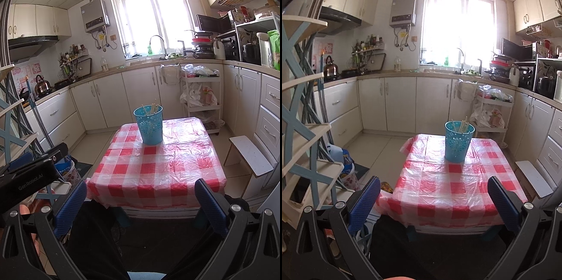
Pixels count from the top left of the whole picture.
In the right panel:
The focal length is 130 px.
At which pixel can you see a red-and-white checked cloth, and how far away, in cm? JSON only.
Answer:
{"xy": [451, 189], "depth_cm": 44.8}

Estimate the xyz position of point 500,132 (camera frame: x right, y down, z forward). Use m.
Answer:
(0.826, -0.080, 1.235)

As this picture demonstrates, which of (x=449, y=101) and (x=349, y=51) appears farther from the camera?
(x=349, y=51)

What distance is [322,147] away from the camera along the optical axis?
41.1 cm

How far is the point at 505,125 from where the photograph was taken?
1.197 meters

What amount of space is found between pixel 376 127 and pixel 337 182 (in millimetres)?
1242

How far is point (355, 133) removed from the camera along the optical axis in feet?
5.124

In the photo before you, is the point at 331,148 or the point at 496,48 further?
the point at 496,48

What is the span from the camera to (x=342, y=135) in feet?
4.219

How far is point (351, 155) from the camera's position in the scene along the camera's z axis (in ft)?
4.293

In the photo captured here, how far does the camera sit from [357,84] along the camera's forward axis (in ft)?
4.623

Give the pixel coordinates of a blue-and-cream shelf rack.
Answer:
(294, 133)

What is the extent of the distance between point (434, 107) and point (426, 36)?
1182 mm

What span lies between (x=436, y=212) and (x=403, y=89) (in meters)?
1.307

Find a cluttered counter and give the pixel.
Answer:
(542, 94)

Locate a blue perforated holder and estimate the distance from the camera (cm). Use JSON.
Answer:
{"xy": [458, 143], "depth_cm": 53.3}

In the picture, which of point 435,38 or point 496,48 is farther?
point 435,38

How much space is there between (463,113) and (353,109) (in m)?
1.313

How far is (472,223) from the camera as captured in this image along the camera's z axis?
38.8cm

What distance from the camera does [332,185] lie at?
0.353 meters

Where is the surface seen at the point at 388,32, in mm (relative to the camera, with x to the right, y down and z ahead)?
(-539, -1602, 1457)
